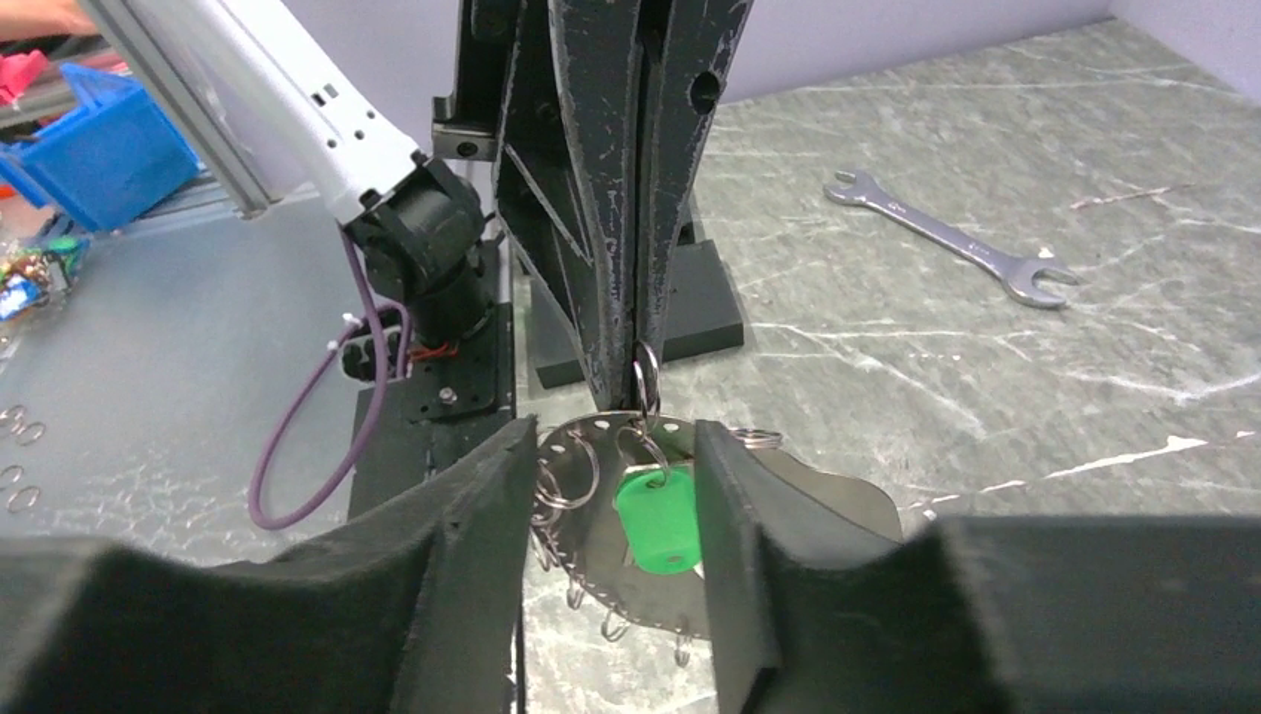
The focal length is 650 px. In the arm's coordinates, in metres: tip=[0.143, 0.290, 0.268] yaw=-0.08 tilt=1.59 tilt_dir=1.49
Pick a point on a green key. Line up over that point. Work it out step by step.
Green key: pixel (655, 502)
Where the gripper would land: (628, 471)
Error right in the image ≈ 0.005 m
Error up in the image ≈ -0.006 m
Image right, in the arm's axes = (cos(yaw), sin(yaw)) = (cos(-0.08), sin(-0.08)) = (0.997, -0.080)
Image up, in the arm's axes = (-sin(yaw), cos(yaw)) = (0.080, 0.997)
Move = error right · image right + error up · image up = 0.005 · (0.997, -0.080) + (-0.006) · (0.080, 0.997) = (0.005, -0.006) m
New position = tip + move = (0.143, 0.290) + (0.005, -0.006) = (0.148, 0.284) m
Distance to move = √(0.005² + (-0.006)²) = 0.008 m
Lined up to begin with (within 0.02 m)? 0.008 < 0.02, so yes
